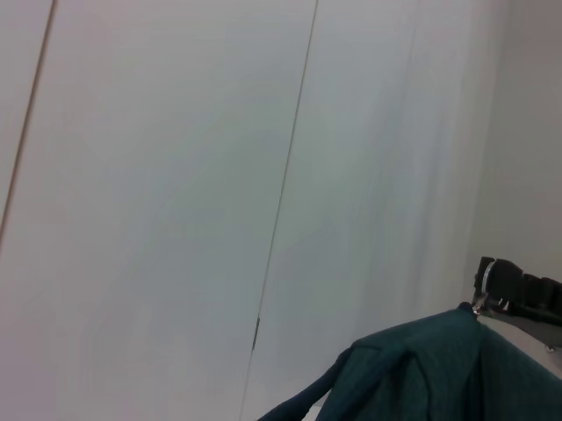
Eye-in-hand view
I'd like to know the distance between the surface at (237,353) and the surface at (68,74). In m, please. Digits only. 0.409
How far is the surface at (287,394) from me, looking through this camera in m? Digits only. 0.826
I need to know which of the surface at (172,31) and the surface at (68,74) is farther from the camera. surface at (172,31)
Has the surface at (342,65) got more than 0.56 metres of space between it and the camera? yes
